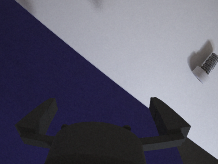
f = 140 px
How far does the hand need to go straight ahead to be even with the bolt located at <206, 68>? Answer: 0.071 m.
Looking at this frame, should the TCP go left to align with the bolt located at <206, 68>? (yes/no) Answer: No.
